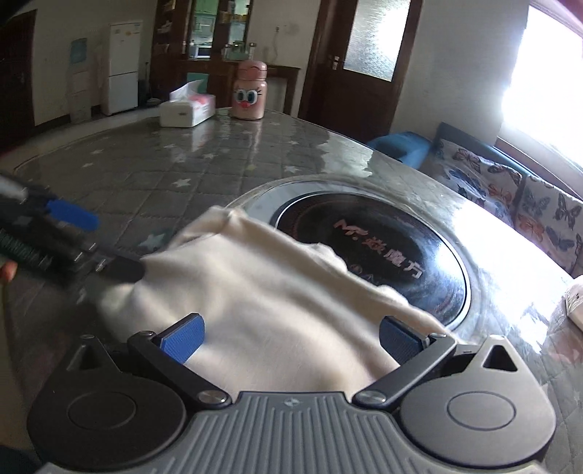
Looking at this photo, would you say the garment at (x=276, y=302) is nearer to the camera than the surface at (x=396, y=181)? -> yes
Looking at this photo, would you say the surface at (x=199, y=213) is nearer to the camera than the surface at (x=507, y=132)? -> yes
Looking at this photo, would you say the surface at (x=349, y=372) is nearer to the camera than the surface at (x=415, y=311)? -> yes
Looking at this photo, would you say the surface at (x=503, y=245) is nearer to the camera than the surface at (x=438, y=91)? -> yes
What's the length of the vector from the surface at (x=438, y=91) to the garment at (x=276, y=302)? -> 2.022m
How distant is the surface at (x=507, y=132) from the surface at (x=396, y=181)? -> 2.084m
